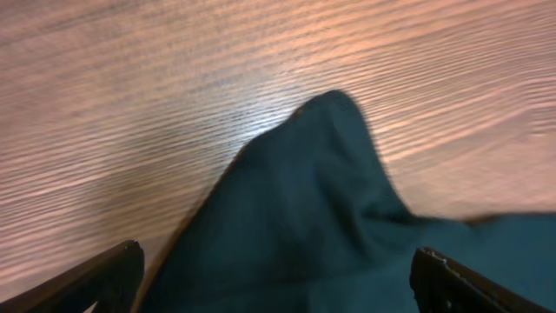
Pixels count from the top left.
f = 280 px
Could you tell me how far apart point (294, 279) and point (238, 214) really are? (Unit: centimetres) No need to be exact. about 6cm
Report the depth value at point (436, 71). (Unit: centimetres) No need to be exact. about 22cm
Say how far point (207, 111) is from point (314, 186). (Unit: centimetres) No need to be exact. about 9cm
Guess how far point (200, 19) is from the lens. (Unit: centimetres) No need to be exact. about 19cm
Please verify whether the lens is less than 27cm from point (314, 186). yes
